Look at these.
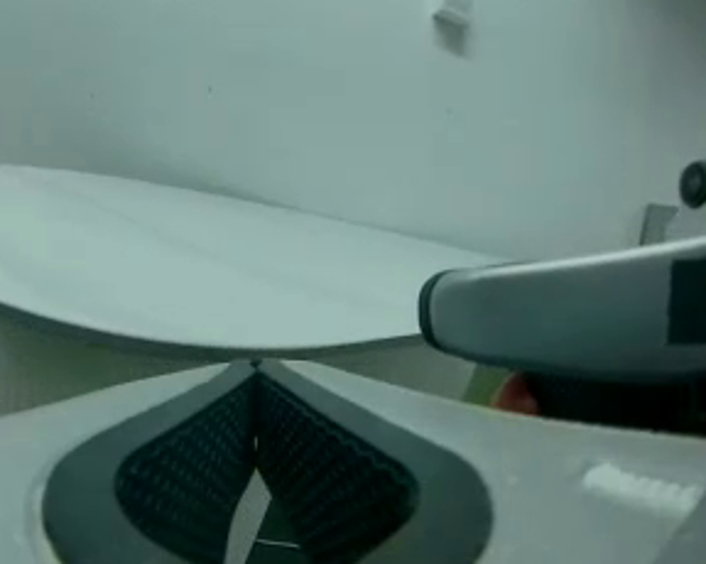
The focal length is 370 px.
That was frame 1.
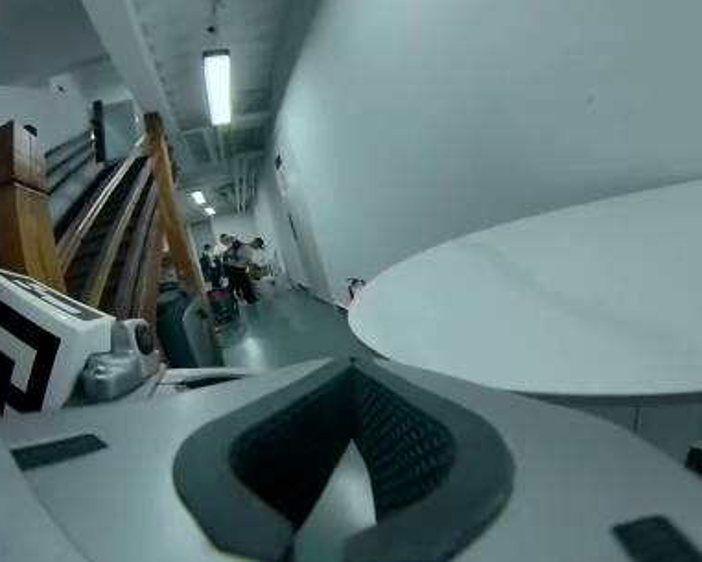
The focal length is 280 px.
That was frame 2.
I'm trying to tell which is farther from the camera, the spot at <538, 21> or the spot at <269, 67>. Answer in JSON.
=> {"answer": "spot at <269, 67>"}
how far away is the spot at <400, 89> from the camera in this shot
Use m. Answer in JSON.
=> {"answer_m": 0.905}
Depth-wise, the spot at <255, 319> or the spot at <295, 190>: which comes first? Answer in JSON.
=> {"answer": "spot at <295, 190>"}
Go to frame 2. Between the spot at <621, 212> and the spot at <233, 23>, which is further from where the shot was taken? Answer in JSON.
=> {"answer": "spot at <233, 23>"}
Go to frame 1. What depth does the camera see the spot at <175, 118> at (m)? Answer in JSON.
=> {"answer_m": 0.630}
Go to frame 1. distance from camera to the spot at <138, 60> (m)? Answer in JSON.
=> {"answer_m": 0.563}
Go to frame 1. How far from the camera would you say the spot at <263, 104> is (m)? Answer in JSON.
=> {"answer_m": 0.683}
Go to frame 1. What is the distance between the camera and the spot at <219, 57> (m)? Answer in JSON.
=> {"answer_m": 0.619}
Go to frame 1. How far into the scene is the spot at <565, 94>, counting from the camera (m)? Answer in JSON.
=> {"answer_m": 0.959}
